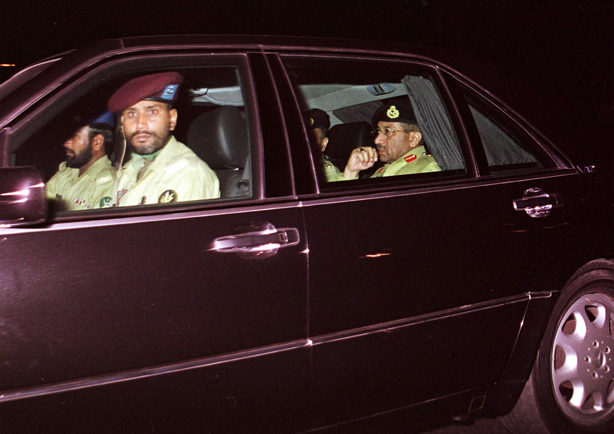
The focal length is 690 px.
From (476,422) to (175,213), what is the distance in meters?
1.94

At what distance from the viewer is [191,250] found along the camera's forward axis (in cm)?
208

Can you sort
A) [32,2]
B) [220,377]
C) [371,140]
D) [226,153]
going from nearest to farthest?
[220,377], [226,153], [371,140], [32,2]

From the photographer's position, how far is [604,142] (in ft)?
11.0

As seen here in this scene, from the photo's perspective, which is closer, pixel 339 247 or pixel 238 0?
pixel 339 247

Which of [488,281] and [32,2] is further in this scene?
[32,2]

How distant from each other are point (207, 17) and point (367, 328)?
55.2 feet

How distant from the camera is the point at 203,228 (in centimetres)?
211

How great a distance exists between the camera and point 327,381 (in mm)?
2307

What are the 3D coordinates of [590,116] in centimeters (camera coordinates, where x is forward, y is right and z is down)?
(1545, 638, -227)

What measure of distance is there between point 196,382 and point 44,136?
0.95 meters

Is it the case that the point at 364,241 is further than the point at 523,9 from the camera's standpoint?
No

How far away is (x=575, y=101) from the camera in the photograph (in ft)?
51.7

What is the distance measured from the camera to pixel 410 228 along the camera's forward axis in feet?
8.11

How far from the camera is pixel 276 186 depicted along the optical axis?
89.7 inches

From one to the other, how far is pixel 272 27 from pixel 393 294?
16770mm

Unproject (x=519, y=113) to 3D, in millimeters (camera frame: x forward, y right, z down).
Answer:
(2955, 913, -445)

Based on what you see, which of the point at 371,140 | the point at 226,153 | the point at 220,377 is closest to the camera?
the point at 220,377

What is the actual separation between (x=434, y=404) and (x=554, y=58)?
1671cm

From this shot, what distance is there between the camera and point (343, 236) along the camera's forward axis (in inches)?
91.6

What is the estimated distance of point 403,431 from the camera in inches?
100

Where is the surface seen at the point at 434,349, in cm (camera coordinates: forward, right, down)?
(253, 47, 49)

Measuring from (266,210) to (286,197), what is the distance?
91mm
